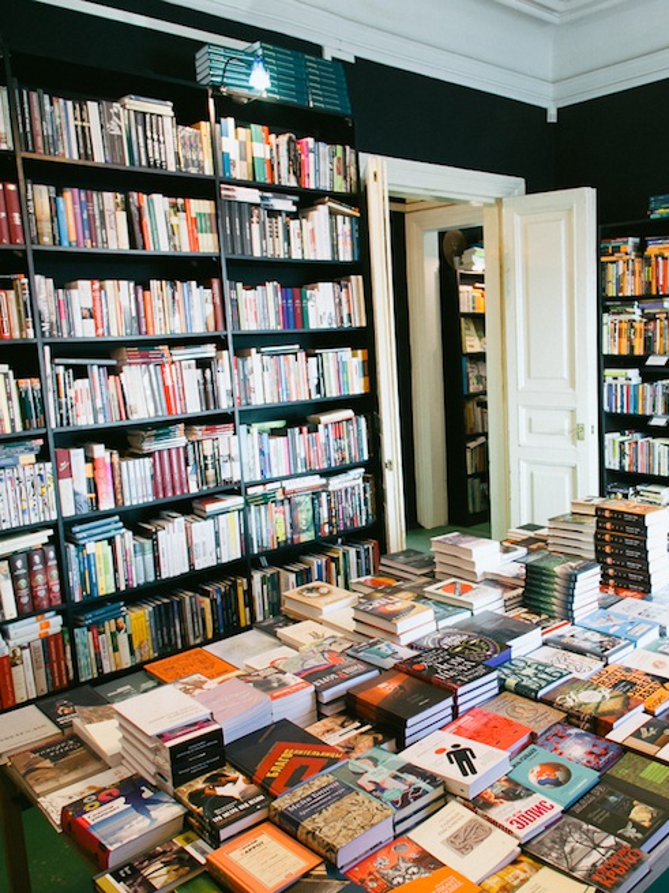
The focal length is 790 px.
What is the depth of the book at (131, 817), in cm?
163.0
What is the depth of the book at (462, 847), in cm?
154.8
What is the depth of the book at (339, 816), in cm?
157.2
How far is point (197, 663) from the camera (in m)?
2.303
